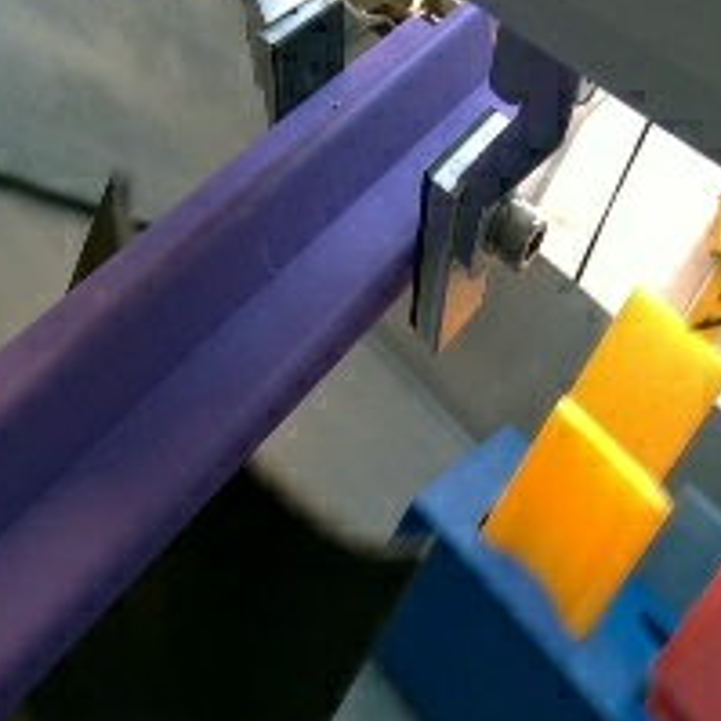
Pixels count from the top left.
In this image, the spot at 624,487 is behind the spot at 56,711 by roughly 9.5 cm.
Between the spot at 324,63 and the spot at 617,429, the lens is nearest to the spot at 324,63.
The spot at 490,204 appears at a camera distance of 11.1 cm.
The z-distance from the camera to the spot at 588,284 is 61.9 cm.
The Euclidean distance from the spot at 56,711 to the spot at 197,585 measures 3.6 cm.
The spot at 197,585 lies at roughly 14.3 cm from the camera.
